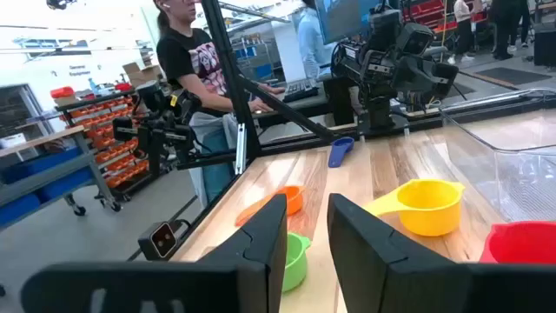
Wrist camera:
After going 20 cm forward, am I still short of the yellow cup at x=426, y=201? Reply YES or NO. YES
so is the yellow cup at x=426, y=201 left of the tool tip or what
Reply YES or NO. NO
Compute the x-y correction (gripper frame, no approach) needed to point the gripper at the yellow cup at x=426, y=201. 18.7 cm right, 13.6 cm down
